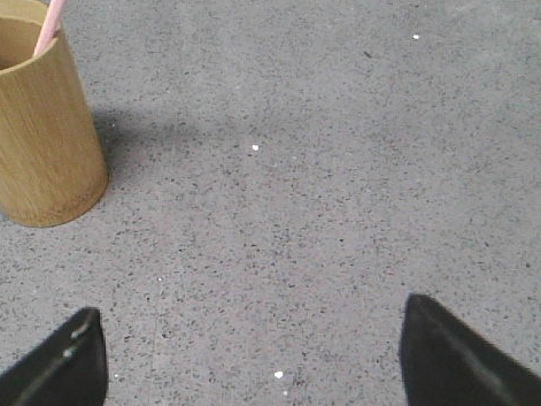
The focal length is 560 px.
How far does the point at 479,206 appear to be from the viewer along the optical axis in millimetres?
403

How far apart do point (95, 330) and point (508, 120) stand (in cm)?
43.0

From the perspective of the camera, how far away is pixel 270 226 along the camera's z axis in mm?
388

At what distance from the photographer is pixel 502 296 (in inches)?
14.12

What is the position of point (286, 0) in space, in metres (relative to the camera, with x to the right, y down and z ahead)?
(0.016, -0.202, 0.564)

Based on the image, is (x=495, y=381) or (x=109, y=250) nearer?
(x=495, y=381)

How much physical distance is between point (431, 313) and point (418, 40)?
1.528ft

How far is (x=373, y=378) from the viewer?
1.061ft

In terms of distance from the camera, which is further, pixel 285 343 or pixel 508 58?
pixel 508 58

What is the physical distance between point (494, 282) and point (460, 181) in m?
0.084

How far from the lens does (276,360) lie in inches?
12.91

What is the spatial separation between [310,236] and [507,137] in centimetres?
18.3

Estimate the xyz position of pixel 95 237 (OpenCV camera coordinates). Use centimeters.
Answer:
(-11.7, 2.3, 37.8)

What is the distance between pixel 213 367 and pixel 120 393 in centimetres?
5.3

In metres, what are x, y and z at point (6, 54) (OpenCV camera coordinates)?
(-0.164, -0.092, 0.345)

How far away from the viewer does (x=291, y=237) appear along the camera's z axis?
0.383m

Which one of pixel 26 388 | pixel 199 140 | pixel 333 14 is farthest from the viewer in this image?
pixel 333 14

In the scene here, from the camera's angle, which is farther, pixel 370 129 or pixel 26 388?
pixel 370 129

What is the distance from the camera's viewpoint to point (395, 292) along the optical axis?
0.358m

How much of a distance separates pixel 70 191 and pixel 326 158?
18.7cm

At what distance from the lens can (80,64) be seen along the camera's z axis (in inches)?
19.43

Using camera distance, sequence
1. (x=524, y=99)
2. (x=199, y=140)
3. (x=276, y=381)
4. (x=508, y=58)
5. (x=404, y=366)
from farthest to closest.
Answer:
(x=508, y=58), (x=524, y=99), (x=199, y=140), (x=276, y=381), (x=404, y=366)

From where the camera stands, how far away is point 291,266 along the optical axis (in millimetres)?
368
